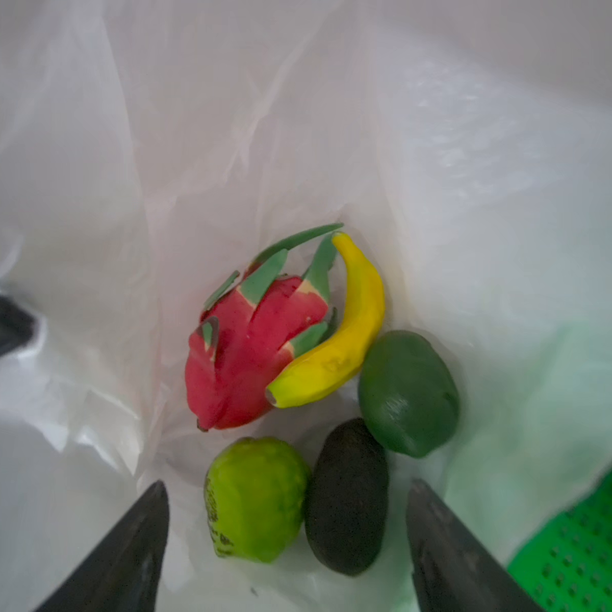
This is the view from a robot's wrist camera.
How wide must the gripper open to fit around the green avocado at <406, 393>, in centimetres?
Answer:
It's about 6.1 centimetres across.
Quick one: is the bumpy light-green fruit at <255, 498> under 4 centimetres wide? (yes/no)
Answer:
No.
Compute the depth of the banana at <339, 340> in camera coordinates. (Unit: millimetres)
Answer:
I'd estimate 251 millimetres.
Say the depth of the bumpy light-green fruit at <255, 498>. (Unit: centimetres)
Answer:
Roughly 21.5 centimetres.
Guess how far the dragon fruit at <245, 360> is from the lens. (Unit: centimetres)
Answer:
That's 23.8 centimetres.
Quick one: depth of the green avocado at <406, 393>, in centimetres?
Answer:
Depth: 21.2 centimetres.
